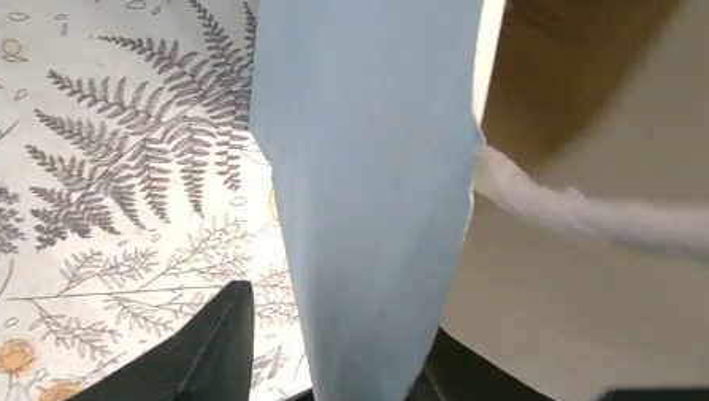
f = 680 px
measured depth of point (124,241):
34.6 centimetres
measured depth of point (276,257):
37.2 centimetres
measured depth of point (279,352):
39.5 centimetres
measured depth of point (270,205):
36.1 centimetres
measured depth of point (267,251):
36.9 centimetres
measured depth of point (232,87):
33.5 centimetres
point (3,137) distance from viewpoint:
31.2 centimetres
